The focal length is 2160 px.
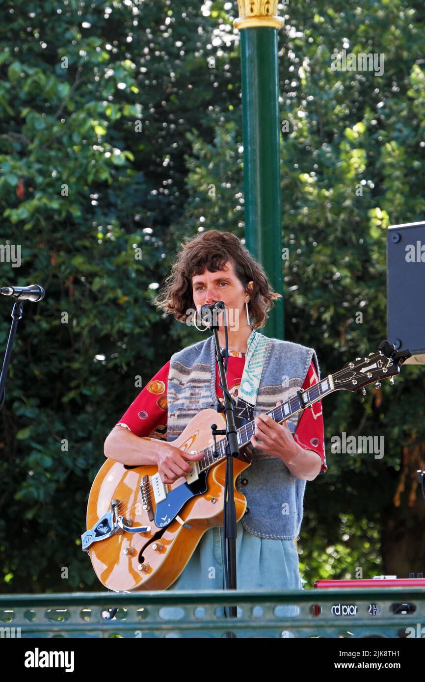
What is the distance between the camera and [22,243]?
1417 cm

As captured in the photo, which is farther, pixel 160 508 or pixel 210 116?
pixel 210 116

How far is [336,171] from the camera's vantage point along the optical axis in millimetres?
14008

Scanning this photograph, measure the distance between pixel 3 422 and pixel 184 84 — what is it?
3.18m

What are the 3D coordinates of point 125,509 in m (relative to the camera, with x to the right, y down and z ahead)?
(-0.28, 0.55, 7.02)

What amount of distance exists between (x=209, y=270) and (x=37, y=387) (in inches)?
336

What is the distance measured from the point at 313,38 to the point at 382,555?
4002 mm

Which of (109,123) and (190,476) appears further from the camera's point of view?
(109,123)

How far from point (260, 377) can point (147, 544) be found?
2.38ft

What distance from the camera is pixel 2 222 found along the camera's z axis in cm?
1423

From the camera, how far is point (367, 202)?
554 inches

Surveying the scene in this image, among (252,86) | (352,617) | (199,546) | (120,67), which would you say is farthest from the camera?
(120,67)

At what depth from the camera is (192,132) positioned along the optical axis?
16266mm

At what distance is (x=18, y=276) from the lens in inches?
575

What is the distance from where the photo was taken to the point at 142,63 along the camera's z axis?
16234 mm

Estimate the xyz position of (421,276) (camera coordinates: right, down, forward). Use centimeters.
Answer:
(48, -15, 495)

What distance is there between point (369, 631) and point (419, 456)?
11.9 m

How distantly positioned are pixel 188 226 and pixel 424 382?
192cm

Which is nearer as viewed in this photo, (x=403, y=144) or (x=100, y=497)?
(x=100, y=497)

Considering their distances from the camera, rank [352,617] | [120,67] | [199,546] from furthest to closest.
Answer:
[120,67] > [199,546] > [352,617]

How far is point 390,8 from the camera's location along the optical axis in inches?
579

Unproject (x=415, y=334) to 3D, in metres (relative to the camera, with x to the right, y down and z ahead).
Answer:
(0.46, -0.02, 4.90)

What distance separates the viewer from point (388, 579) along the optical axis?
5.87 meters
